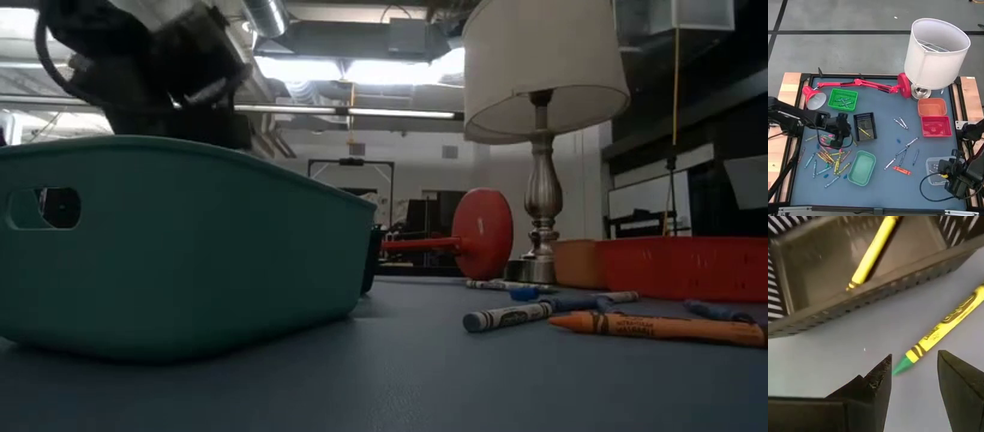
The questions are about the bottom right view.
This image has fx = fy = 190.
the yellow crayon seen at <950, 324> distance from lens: 12 cm
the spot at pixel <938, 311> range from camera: 13 cm
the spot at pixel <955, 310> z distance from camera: 12 cm
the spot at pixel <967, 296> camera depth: 13 cm
